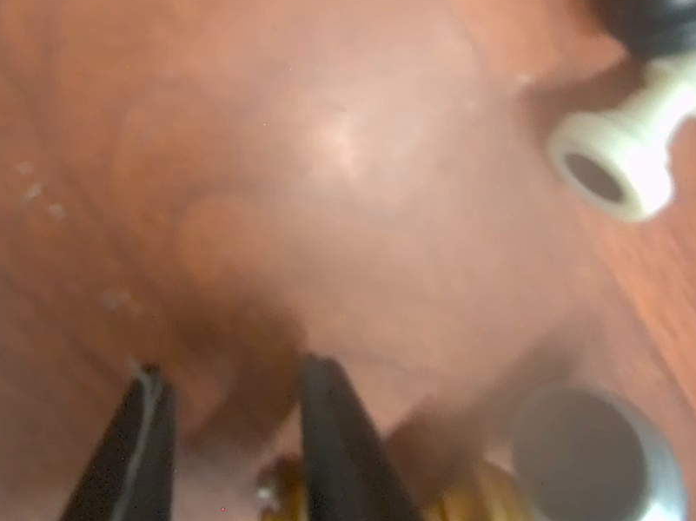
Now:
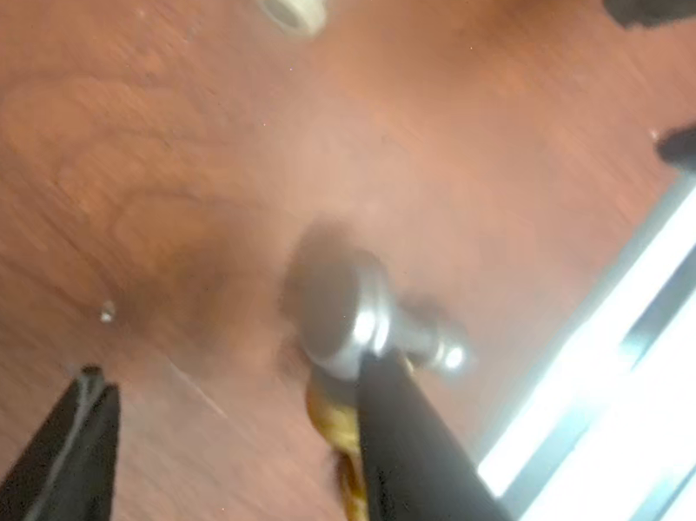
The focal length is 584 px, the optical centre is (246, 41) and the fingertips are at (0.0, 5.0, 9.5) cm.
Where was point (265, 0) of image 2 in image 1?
[570, 155]
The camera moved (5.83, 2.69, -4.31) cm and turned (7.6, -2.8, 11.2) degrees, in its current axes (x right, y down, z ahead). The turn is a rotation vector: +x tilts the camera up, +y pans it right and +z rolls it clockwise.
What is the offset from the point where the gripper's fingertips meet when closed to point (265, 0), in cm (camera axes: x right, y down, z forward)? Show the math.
Match in image 1: (570, 155)
Lens distortion: small
Corrected for the turn = (570, 155) rotated by (-7.6, 2.8, -11.2) degrees = (643, 169)
Parallax in x = 643 − 265 = 378 px
Pixels from centre = 643 − 246 = 397 px
Depth = (focal length × move right − pixels from centre × move ahead) ÷ parallax = (584 × 5.83 − 397 × (-4.31)) ÷ 378 = (3404.72 − (-1711.07)) ÷ 378 = 5115.79 ÷ 378 = 13.5 cm
Right of the camera = (x − centre x) × depth ÷ focal length = (265 − 246) × 13.5 ÷ 584 = 0.4 cm
Down from the camera = (y − centre y) × depth ÷ focal length = (0 − 41) × 13.5 ÷ 584 = -0.9 cm
Offset = (right, down, depth) − fingertips = (0.4, -0.9, 13.5) − (0.0, 5.0, 9.5) = (0.4, -5.9, 4.0) cm
Between the fingers? no
